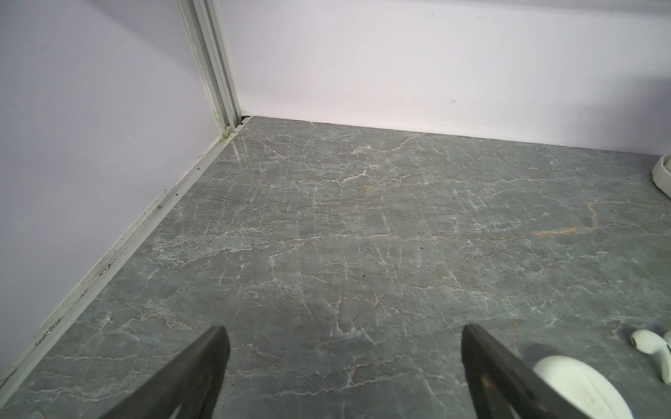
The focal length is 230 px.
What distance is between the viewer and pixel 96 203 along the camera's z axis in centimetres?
23.8

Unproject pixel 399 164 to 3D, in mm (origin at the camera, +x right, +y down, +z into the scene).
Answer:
(86, -56, 338)

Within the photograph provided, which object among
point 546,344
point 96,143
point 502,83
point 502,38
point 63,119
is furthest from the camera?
point 502,83

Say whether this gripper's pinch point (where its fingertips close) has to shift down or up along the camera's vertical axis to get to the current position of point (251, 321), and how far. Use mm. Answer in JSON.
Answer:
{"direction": "down", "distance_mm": 35}

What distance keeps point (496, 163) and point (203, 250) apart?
394 millimetres

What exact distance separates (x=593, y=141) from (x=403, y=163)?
1.113ft

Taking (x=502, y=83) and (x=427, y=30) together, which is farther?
(x=502, y=83)

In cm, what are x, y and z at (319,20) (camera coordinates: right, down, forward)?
(-3.1, -25.9, 34.9)

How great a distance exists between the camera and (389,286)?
0.21 m

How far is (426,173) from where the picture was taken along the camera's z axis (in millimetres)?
324

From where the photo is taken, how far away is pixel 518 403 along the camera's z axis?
6.5 centimetres

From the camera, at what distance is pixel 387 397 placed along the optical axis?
157mm

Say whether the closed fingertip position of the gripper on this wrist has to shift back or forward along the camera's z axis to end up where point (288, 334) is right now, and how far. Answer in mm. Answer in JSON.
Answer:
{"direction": "forward", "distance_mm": 89}

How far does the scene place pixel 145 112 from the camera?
0.950 ft

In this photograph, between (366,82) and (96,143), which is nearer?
(96,143)

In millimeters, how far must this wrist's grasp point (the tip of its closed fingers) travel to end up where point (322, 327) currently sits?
101

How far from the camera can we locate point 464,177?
31.9 cm

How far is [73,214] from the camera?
0.22 meters

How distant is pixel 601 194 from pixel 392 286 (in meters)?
0.32

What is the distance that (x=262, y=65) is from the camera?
39.8 centimetres

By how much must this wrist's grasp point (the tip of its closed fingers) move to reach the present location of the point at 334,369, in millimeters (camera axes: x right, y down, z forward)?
(-3, 58, 73)

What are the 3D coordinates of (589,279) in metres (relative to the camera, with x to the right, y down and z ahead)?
(0.233, 0.064, 0.219)

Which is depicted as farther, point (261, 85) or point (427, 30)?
point (261, 85)

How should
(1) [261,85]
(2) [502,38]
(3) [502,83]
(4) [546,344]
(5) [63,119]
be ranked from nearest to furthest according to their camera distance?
(4) [546,344] → (5) [63,119] → (2) [502,38] → (3) [502,83] → (1) [261,85]

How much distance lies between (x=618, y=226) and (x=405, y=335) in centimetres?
28.4

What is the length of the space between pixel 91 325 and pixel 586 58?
634mm

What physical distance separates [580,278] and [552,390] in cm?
22.9
